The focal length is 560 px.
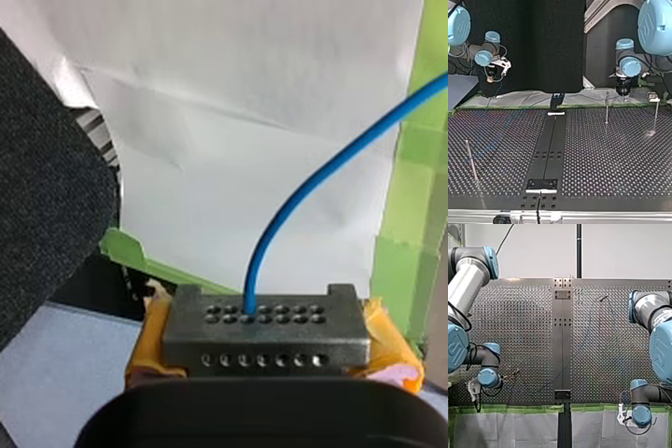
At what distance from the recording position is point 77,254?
0.507 m

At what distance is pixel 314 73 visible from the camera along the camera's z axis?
33.0 cm

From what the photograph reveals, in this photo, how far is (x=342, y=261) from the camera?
417 mm

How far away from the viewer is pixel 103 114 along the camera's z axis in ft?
1.631

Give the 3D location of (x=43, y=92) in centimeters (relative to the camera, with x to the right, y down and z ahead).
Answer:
(-15.2, -11.1, 49.1)

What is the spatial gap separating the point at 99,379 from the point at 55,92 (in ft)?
0.996

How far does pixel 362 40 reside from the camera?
0.299m

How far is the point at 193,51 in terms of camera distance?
38.4 centimetres

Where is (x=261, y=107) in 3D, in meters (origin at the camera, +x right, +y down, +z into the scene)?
(0.025, -0.077, 0.372)

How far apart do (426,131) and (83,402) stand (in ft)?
1.685

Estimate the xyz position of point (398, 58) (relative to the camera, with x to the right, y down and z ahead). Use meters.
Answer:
(0.092, -0.087, 0.294)

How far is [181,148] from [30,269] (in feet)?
0.531

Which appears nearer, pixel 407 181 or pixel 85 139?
pixel 407 181

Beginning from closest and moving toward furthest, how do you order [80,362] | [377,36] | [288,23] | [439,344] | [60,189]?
[377,36]
[288,23]
[439,344]
[60,189]
[80,362]

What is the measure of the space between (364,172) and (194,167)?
154 mm

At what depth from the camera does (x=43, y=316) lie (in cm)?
57.7

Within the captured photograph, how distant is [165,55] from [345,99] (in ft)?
0.467

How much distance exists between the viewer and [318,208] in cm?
39.5

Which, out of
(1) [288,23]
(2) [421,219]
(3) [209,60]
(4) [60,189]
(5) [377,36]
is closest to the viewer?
(5) [377,36]

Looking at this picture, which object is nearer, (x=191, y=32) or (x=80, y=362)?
(x=191, y=32)

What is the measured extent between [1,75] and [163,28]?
15.9cm

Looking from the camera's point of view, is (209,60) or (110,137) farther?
(110,137)

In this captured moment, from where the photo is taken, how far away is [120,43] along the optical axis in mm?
425
